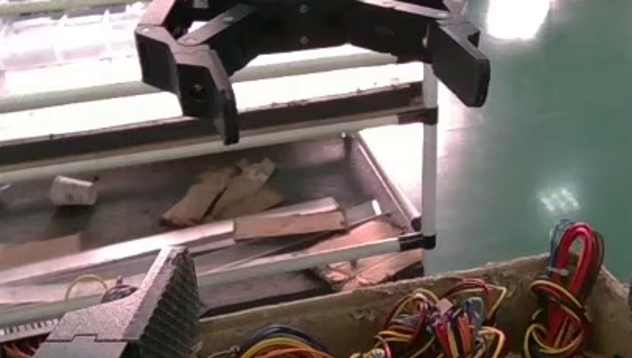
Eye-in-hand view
1. How far off is the spot at x=351, y=251 from the spot at x=393, y=80 in cm? Roughly is fine. Don't use digits.
Thirty-six centimetres
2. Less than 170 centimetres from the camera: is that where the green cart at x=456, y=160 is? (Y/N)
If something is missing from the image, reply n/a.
n/a
3. Where in the image can you see a metal rack cart? If something is missing from the image, reply n/a.
x=91, y=159
